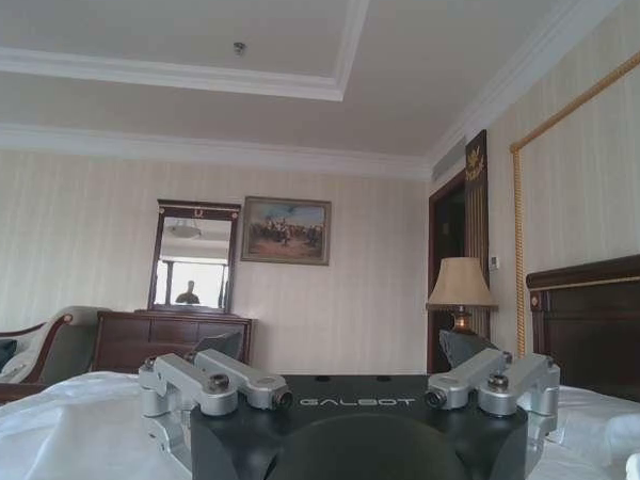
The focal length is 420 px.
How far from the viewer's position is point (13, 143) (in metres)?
3.80

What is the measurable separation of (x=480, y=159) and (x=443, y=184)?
0.80 metres

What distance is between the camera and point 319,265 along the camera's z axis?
3839mm

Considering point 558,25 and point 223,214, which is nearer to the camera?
point 558,25

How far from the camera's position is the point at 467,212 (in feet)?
10.09

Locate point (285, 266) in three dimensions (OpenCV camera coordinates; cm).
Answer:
(-31.6, 23.9, 381.6)

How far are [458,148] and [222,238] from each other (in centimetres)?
216.2

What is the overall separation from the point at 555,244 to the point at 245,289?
2.53 meters

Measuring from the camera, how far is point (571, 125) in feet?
6.54

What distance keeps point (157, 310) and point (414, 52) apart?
2854 mm

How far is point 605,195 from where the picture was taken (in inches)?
68.57

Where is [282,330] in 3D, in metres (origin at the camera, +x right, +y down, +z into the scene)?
(-0.337, 0.803, 3.713)

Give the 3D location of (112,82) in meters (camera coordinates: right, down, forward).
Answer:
(-1.490, -1.131, 2.991)

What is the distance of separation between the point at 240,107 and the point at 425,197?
192.0cm

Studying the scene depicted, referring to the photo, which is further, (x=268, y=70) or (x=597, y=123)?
(x=268, y=70)

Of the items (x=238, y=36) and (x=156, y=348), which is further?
(x=156, y=348)

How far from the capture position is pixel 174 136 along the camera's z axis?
12.564 ft

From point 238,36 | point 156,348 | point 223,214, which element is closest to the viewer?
point 238,36

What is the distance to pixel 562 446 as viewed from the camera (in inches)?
46.25

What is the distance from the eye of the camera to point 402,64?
2.63 m

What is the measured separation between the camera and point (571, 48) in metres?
2.04

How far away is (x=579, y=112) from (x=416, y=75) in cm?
109.9

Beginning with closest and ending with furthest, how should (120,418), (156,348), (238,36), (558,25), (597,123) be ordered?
(120,418), (597,123), (558,25), (238,36), (156,348)
